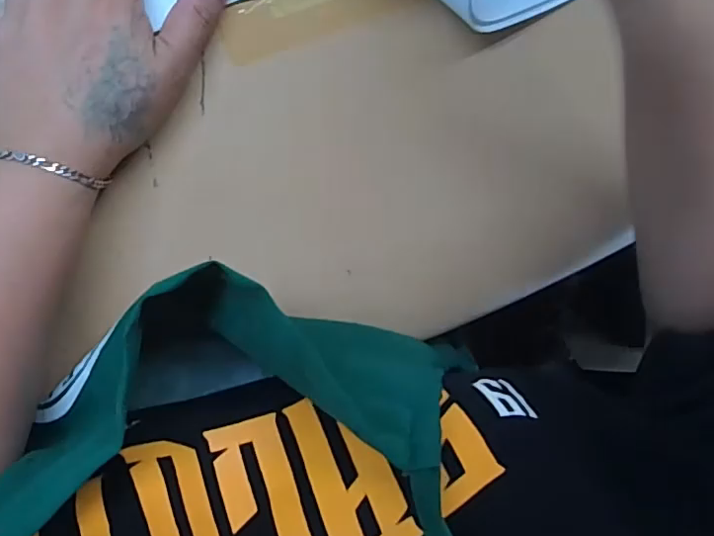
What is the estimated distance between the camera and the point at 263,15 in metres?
0.25

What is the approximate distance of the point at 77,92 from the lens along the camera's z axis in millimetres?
206

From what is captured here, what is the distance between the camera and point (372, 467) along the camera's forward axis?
0.21 m

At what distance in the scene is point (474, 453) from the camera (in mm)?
200

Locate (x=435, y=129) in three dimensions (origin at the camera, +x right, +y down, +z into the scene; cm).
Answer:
(3.8, -6.2, 28.1)

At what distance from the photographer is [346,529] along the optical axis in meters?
0.19

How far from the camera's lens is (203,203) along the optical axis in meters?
0.27

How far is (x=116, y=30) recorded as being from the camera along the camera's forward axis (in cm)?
21.3

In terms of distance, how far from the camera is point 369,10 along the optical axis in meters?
0.26

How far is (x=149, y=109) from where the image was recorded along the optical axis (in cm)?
22.5
